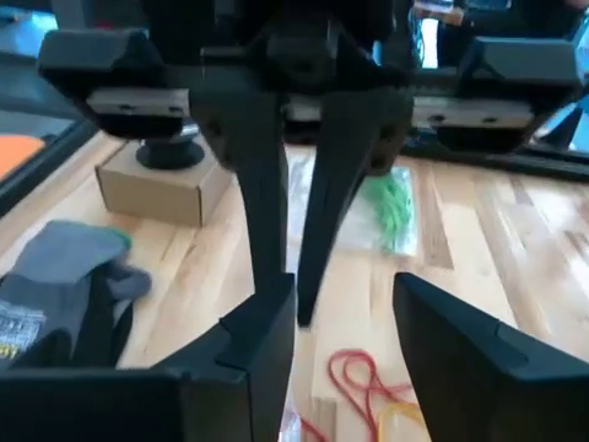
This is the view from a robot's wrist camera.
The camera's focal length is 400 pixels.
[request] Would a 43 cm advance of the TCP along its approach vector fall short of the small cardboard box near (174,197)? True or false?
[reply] false
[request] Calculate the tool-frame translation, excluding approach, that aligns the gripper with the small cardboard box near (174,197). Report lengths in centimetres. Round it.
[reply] 14 cm to the left, 5 cm down
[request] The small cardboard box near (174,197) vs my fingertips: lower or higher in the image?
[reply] higher
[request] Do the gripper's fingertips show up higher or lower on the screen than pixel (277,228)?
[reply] lower
